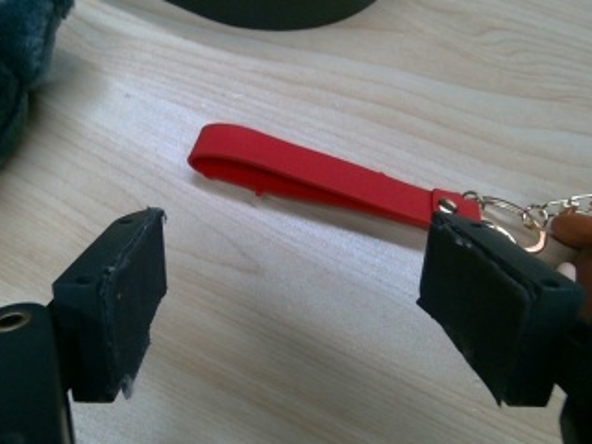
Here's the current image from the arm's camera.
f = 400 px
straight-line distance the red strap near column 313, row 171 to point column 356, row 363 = 6.9 centimetres
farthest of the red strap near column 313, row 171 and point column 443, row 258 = the red strap near column 313, row 171
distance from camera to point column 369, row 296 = 15.1 centimetres
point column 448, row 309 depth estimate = 9.2 centimetres
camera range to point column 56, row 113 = 15.4 centimetres
